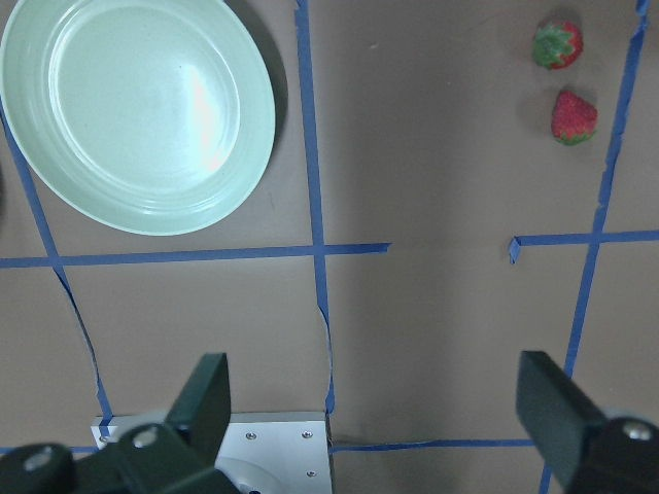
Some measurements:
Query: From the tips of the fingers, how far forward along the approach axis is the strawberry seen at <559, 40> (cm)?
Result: 19.4 centimeters.
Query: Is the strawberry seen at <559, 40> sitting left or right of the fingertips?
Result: For the strawberry seen at <559, 40>, it's right.
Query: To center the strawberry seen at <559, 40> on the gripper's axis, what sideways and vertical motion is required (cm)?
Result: The gripper should go 13.1 centimeters to the right and 13.8 centimeters up.
